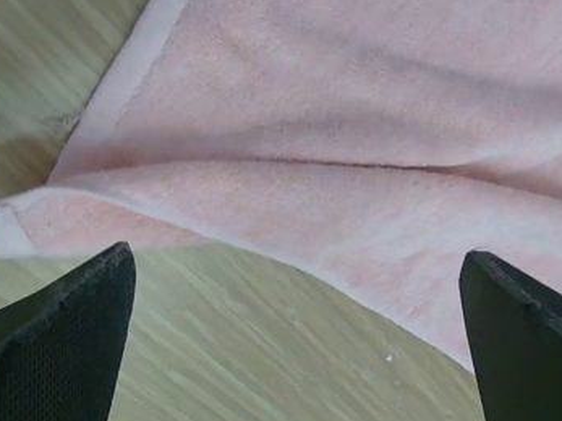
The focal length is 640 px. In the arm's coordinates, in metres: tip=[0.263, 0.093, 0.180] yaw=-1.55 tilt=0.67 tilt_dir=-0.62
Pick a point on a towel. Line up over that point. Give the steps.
Towel: pixel (404, 59)
Where the gripper would land: (150, 104)
Error right in the picture ~ 0.134 m
Error up in the picture ~ 0.012 m
Picture right, in the arm's axes = (cos(yaw), sin(yaw)) = (cos(-1.55), sin(-1.55)) = (0.021, -1.000)
Picture up, in the arm's axes = (-sin(yaw), cos(yaw)) = (1.000, 0.021)
Move = error right * picture right + error up * picture up = 0.134 * (0.021, -1.000) + 0.012 * (1.000, 0.021) = (0.015, -0.134) m
Target = tip + move = (0.263, 0.093) + (0.015, -0.134) = (0.278, -0.041) m
Length of the move = sqrt(0.015**2 + (-0.134)**2) = 0.135 m
Lined up already (within 0.02 m)? 0.135 >= 0.02, so no
